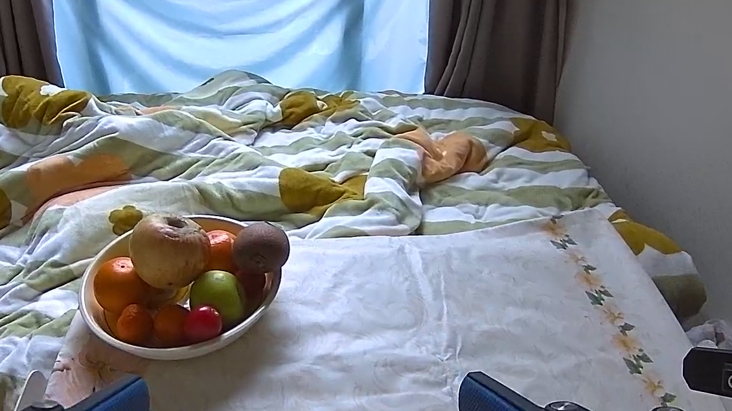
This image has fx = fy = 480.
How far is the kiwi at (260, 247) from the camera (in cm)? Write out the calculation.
Actual size: about 4.9 cm
Endpoints: (233, 247), (289, 247)
Apparent size = 289 - 233 = 56 px
Distance = focal length * actual size / apparent size = 480 * 4.9 / 56 = 42.0 cm
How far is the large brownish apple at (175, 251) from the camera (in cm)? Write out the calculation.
Actual size: about 6.7 cm
Endpoints: (129, 251), (208, 251)
Apparent size = 208 - 129 = 79 px
Distance = focal length * actual size / apparent size = 480 * 6.7 / 79 = 40.7 cm
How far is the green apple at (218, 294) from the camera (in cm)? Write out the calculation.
Actual size: about 4.9 cm
Endpoints: (194, 280), (245, 310)
Apparent size = sqrt((245 - 194)^2 + (310 - 280)^2) = 59 px
Distance = focal length * actual size / apparent size = 480 * 4.9 / 59 = 39.9 cm
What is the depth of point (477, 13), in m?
1.26
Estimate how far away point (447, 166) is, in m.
1.00
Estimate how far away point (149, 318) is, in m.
0.39
